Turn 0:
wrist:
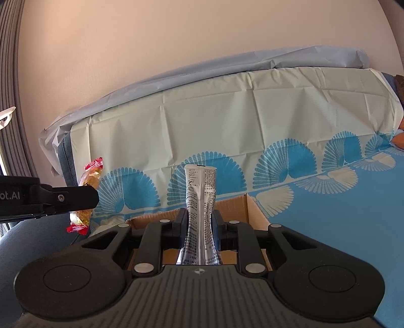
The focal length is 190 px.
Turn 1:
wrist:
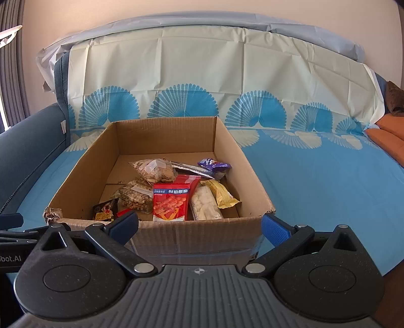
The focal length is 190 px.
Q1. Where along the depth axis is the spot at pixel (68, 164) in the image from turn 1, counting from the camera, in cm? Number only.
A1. 49.4

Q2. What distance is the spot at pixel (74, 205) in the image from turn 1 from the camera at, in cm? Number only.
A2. 24.6

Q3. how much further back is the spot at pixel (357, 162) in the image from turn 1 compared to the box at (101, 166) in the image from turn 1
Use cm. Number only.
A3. 16.2

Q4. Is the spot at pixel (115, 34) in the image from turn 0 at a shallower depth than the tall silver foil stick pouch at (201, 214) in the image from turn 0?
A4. Nope.

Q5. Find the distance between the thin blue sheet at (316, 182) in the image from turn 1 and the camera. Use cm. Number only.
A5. 44.3

